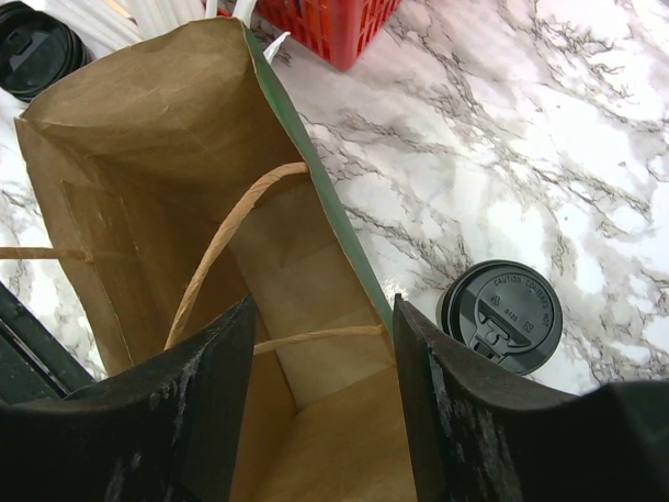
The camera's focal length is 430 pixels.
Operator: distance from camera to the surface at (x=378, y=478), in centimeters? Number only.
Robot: 19.5
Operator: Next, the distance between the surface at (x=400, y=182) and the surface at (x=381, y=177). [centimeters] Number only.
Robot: 2.1
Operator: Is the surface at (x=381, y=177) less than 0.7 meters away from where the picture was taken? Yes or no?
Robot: Yes
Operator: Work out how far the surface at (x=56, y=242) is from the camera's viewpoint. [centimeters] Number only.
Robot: 17.7
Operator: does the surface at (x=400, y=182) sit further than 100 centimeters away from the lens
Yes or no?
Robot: No
